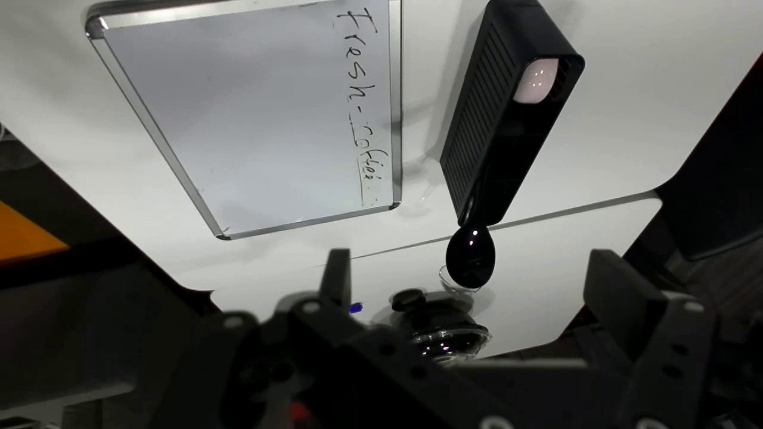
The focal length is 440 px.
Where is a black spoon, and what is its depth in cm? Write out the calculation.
Location: (470, 256)
Endpoints: (470, 220), (470, 288)
Span in the image = 288 − 220 = 68 px
True span ≈ 7.5 cm
Depth = focal length × true span / span in the image = 440 × 7.5 / 68 = 48.5 cm
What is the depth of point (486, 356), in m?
1.486
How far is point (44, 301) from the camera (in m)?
1.500
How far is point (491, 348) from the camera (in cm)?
141.7
